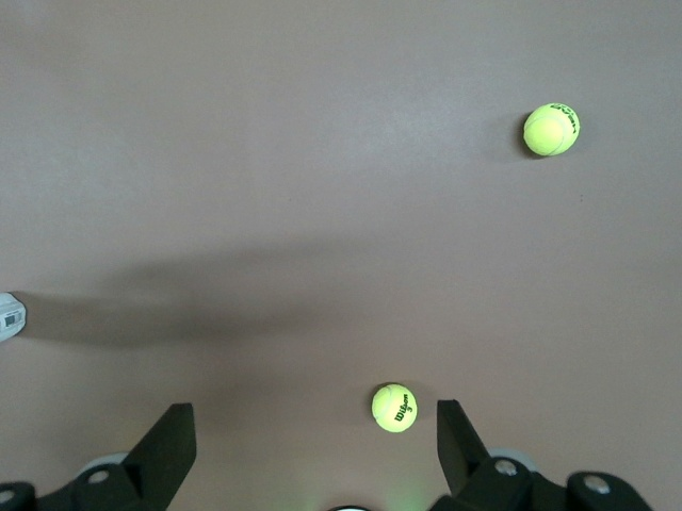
Prompt: What distance is point (647, 356) from the camera at?
1. 0.64m
2. 0.36m
Response: 1. 0.64m

Prompt: Depth reading at point (287, 362)?
1. 5.12m
2. 1.30m
3. 0.65m
4. 2.58m
Response: 3. 0.65m

Prompt: I'd like the distance from the camera to point (175, 217).
1. 0.23m
2. 0.14m
3. 0.61m
4. 0.37m
Response: 3. 0.61m

Prompt: Point (212, 484) or point (472, 29): which one is farther away from the camera?
1. point (212, 484)
2. point (472, 29)
Response: 1. point (212, 484)

Prompt: Report the point-to-point distance between point (647, 356) and point (572, 287).
1. 0.38m
2. 0.25m
3. 0.17m
4. 0.57m
Response: 3. 0.17m

Prompt: What depth does the camera see point (572, 287) at?
1. 1.26m
2. 0.62m
Response: 2. 0.62m

Prompt: Tell me the distance from the camera to point (158, 344).
1. 1.36m
2. 0.94m
3. 0.45m
4. 0.65m
Response: 4. 0.65m

